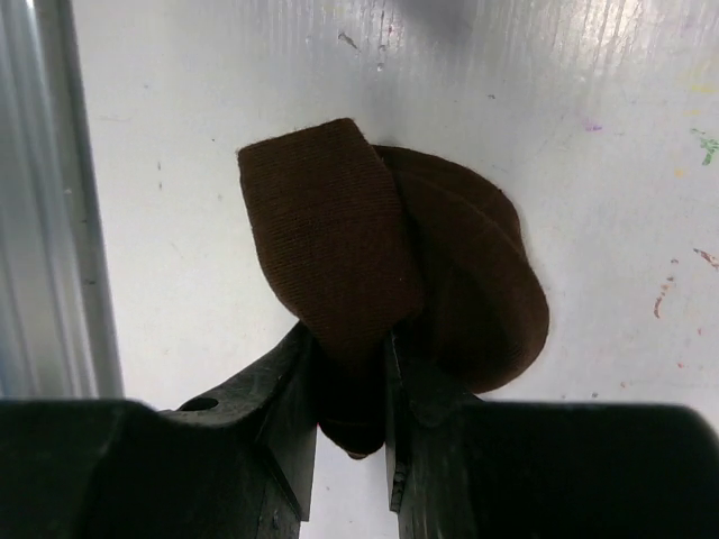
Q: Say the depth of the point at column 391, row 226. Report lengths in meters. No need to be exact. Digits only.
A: 0.12
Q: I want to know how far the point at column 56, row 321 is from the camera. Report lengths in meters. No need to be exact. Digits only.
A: 0.21
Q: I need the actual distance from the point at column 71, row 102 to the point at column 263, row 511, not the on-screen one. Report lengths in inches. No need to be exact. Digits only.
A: 7
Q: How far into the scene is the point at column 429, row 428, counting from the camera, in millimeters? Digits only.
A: 42
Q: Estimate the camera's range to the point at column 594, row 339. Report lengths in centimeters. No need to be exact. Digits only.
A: 14
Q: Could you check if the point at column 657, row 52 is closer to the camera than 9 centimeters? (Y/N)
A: N.
